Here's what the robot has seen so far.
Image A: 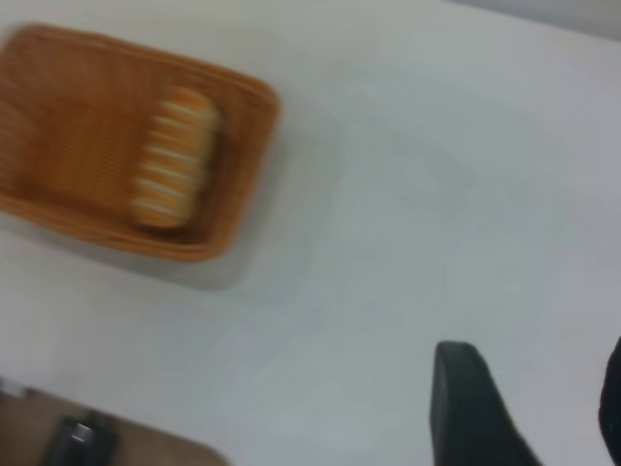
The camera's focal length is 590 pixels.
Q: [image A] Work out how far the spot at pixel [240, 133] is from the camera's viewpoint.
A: 638 mm.
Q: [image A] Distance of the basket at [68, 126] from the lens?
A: 665 mm.
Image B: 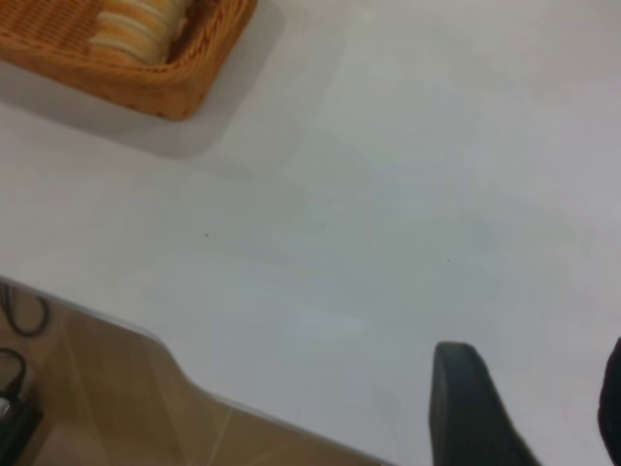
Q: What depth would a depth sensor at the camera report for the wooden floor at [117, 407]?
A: 1294 mm.
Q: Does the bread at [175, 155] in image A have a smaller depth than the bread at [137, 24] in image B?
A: No.
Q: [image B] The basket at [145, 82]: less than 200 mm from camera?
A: No.
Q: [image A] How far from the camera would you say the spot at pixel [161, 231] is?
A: 622 mm.
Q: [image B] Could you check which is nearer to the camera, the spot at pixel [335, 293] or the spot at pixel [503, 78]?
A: The spot at pixel [335, 293].
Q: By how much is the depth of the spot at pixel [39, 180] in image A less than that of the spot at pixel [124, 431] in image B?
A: 632 mm.
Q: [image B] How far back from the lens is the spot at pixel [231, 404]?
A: 410 mm.
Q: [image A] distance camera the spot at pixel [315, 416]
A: 555 mm.
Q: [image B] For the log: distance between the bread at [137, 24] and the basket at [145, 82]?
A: 95 mm.
